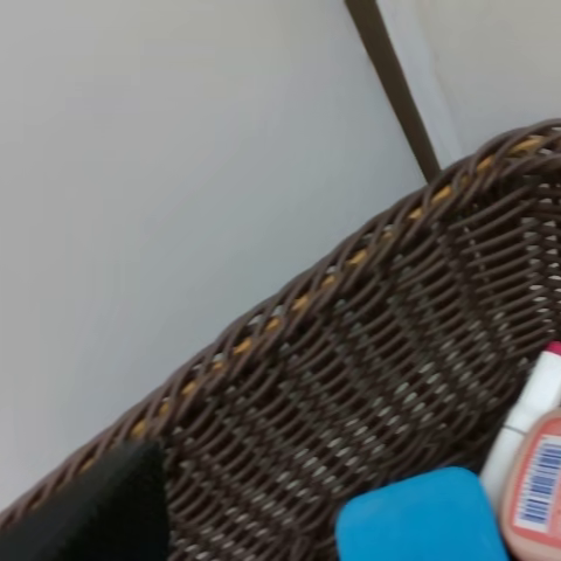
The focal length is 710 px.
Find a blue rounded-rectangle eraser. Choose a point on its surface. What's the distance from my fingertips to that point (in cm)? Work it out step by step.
Where the fingertips would meet: pixel (390, 457), depth ≈ 12.4 cm
Blue rounded-rectangle eraser: pixel (428, 517), depth ≈ 22.6 cm
Ahead = object depth − fingertip depth = 22.6 − 12.4 = 10.2 cm
Right of the fingertips ≈ 1.5 cm
Down from the fingertips ≈ 4.4 cm
Total distance = √(ahead² + right² + down²) = √(10.2² + 1.5² + 4.4²) = 11.2 cm
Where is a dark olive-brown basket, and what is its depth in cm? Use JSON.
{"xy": [373, 374], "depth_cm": 25.2}
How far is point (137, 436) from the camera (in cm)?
22.7
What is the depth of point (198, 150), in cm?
23.0
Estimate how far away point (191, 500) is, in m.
0.246
